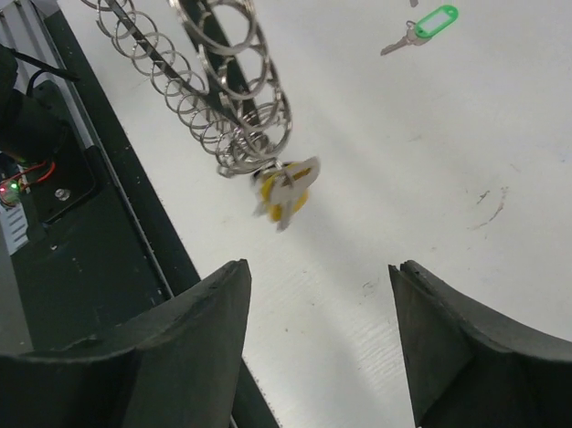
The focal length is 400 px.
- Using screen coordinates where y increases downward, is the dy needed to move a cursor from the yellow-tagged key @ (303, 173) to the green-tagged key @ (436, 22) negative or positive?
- Negative
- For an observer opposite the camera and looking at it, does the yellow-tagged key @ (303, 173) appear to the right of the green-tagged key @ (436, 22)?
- Yes
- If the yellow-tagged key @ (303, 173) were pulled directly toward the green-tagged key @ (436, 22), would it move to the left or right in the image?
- Right
